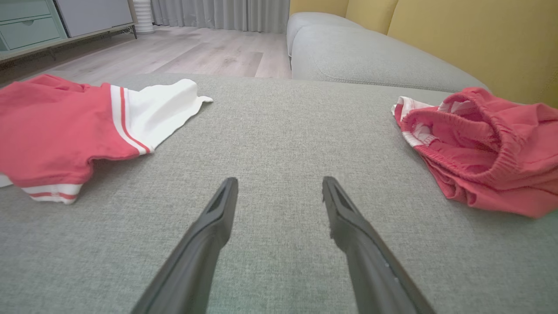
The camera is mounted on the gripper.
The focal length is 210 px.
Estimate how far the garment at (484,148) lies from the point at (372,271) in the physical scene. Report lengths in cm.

19.3 centimeters

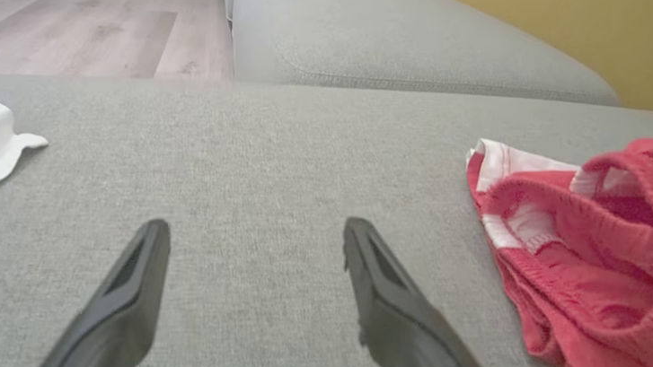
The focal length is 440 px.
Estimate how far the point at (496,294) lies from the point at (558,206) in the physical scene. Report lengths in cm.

4.8 centimeters

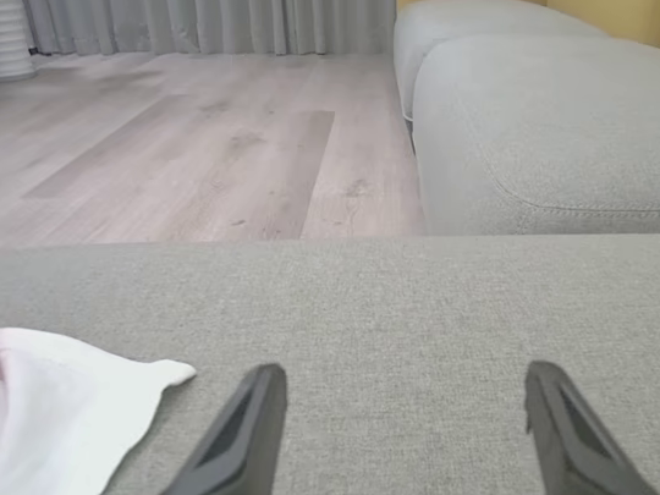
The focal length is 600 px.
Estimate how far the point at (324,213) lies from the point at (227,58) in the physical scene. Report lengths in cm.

235.4 centimeters

